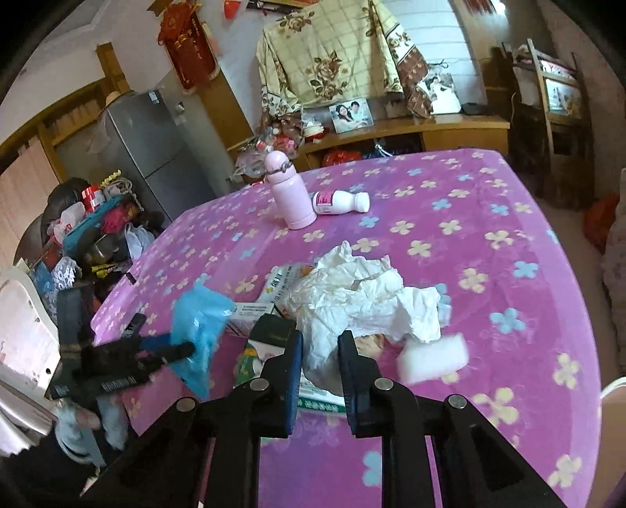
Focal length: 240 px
[request] which one is more distant the spot at (183, 253) or the spot at (277, 181)
Format: JSON
[reply] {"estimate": "spot at (183, 253)"}
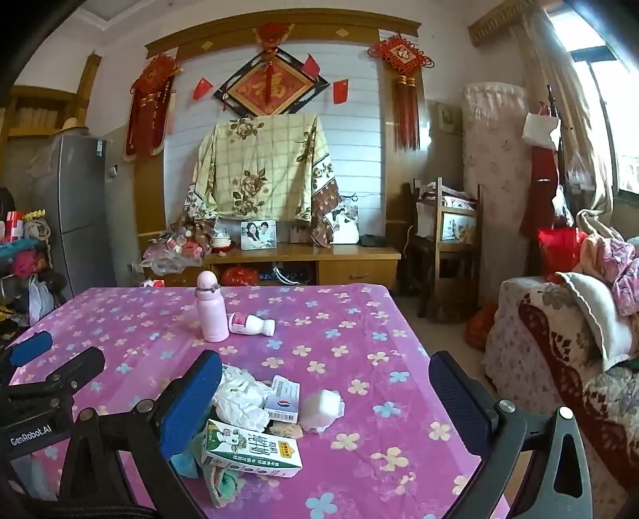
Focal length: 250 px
[request] which one is more distant the spot at (129, 343) or the spot at (380, 111)
Format: JSON
[reply] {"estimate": "spot at (380, 111)"}
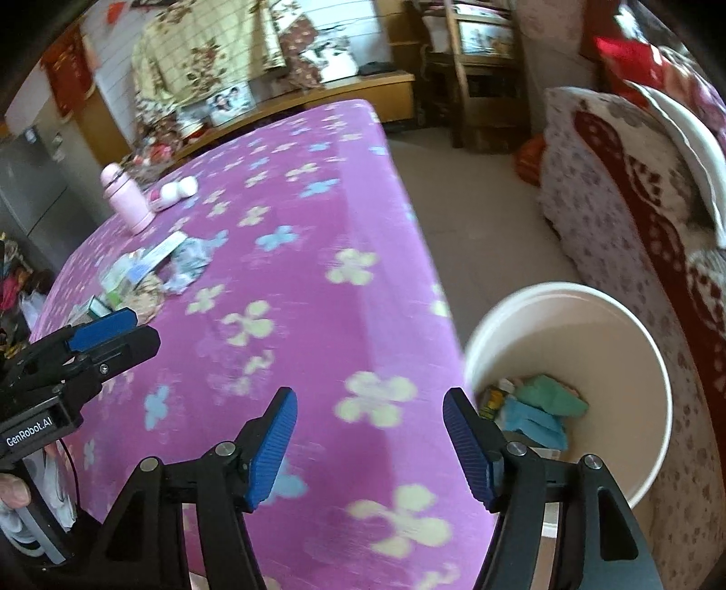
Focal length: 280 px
[request] which one is more distant the spot at (454, 517) or the spot at (357, 458)
Format: JSON
[reply] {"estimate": "spot at (357, 458)"}
